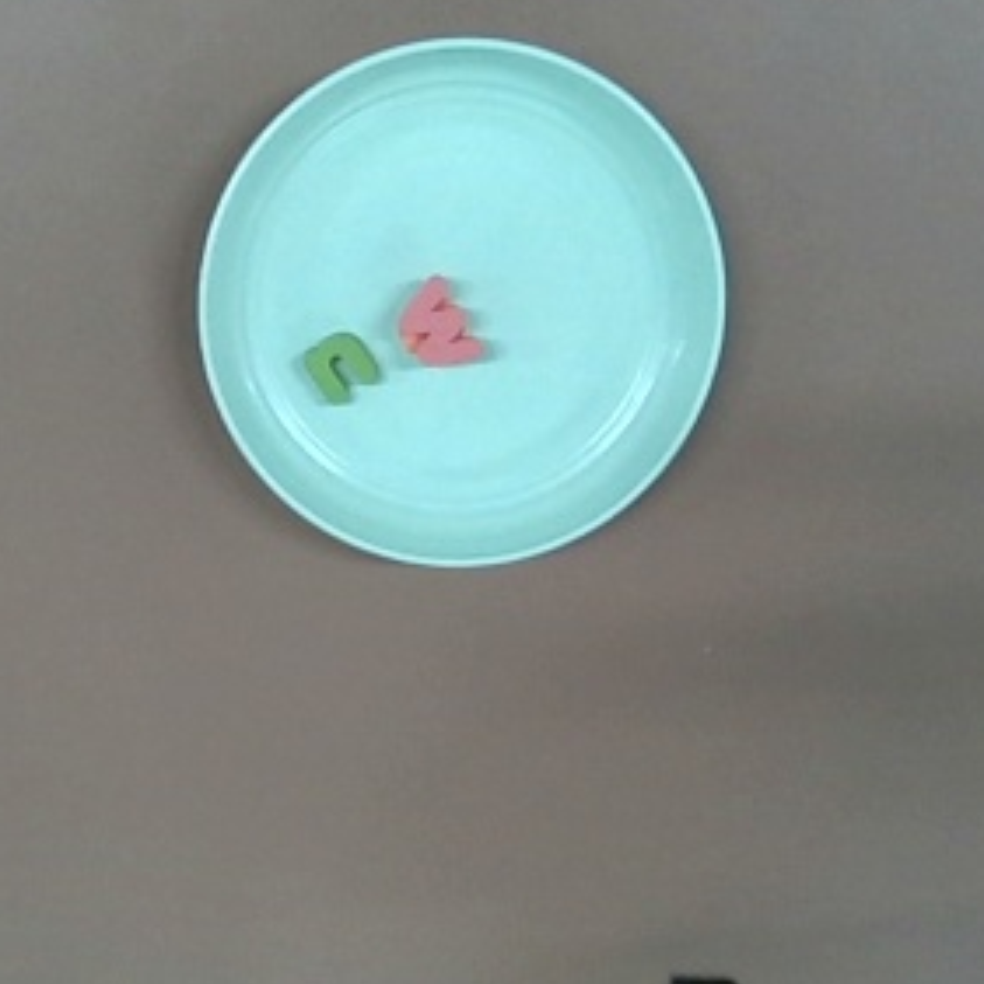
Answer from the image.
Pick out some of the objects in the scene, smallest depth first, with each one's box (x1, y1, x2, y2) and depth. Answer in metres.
- light green plate: [200, 39, 725, 567]; 0.522 m
- green letter: [305, 333, 382, 403]; 0.533 m

